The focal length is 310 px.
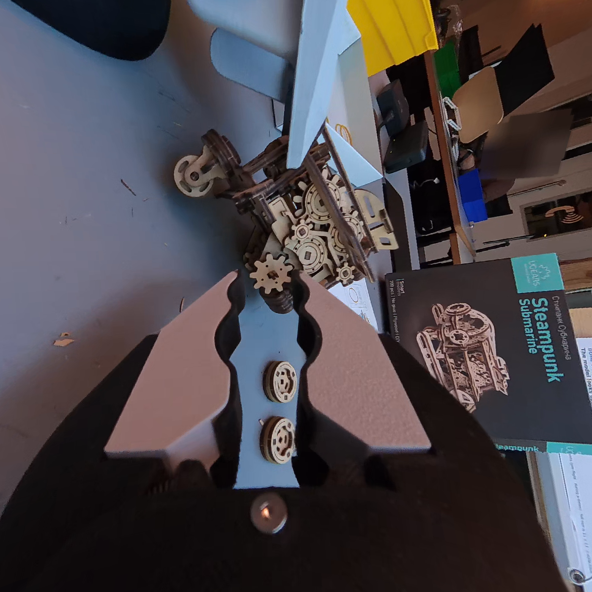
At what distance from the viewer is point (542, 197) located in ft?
13.022

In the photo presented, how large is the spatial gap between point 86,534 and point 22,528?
0.014 metres

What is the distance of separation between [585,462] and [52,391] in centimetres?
48.3

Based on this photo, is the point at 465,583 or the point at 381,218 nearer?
the point at 465,583

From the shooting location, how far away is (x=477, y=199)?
1829 millimetres

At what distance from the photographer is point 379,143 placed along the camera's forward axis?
51.7 centimetres

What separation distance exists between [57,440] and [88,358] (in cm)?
6.0

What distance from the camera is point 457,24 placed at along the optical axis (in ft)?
7.108

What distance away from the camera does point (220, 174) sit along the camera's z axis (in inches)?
5.66

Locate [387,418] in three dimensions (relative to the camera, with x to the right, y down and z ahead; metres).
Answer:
(0.020, 0.028, 0.071)

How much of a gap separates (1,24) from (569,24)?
6503 mm

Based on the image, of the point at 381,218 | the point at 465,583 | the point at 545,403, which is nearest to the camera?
the point at 465,583

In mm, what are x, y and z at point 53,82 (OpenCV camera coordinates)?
(-99, -86, 118)

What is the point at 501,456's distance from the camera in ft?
0.213

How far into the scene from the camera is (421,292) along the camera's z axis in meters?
0.378

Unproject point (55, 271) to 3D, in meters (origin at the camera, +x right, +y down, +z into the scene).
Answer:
(-0.091, -0.009, 0.108)

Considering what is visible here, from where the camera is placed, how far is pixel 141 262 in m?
0.137

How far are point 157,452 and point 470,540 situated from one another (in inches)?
2.24

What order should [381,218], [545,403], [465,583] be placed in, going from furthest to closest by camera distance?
[545,403] > [381,218] > [465,583]

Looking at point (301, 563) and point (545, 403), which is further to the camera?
point (545, 403)

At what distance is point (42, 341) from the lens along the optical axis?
101 millimetres

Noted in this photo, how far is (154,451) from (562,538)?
45.4cm
